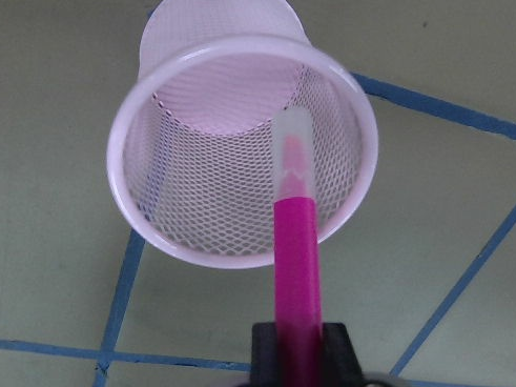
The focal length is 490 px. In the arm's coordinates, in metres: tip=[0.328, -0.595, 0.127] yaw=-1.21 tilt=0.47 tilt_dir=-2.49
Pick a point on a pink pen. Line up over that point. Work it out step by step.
Pink pen: at (297, 240)
Going straight down, the gripper lands at: (247, 152)
Gap right in the picture ≈ 0.001 m
Gap up in the picture ≈ 0.035 m, ignoring height (the point only appears below the landing spot because of the viewpoint)
Picture right, in the arm's axes = (cos(yaw), sin(yaw)) = (cos(-1.21), sin(-1.21)) = (0.353, -0.936)
Picture up, in the arm's axes = (-sin(yaw), cos(yaw)) = (0.936, 0.353)
Move = gap right * picture right + gap up * picture up = 0.001 * (0.353, -0.936) + 0.035 * (0.936, 0.353) = (0.033, 0.011) m
New position = tip + move = (0.328, -0.595) + (0.033, 0.011) = (0.361, -0.584) m
Length of the move = sqrt(0.033^2 + 0.011^2) = 0.035 m
Already lined up (within 0.02 m)? 0.035 >= 0.02, so no
